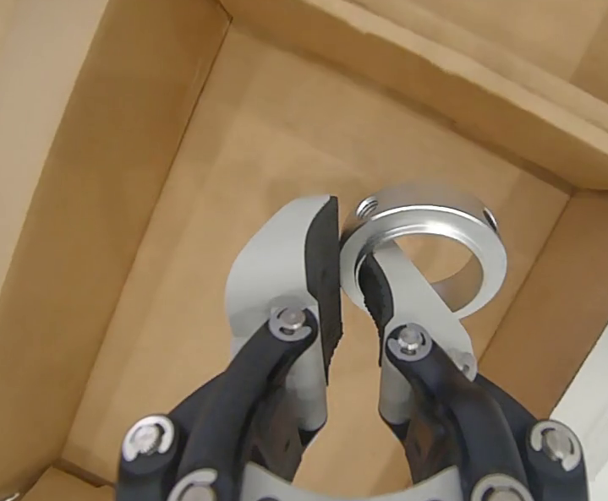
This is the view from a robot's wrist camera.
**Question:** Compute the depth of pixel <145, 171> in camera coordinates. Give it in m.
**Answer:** Around 0.220 metres.

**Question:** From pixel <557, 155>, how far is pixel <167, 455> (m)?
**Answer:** About 0.181 metres apart.

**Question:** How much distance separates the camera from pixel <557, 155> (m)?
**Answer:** I'd say 0.165 metres.

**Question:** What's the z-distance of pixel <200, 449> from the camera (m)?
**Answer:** 0.069 metres or so.

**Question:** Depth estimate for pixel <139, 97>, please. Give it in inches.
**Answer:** Depth: 7.6 inches.

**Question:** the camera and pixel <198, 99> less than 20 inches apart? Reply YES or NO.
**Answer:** YES.

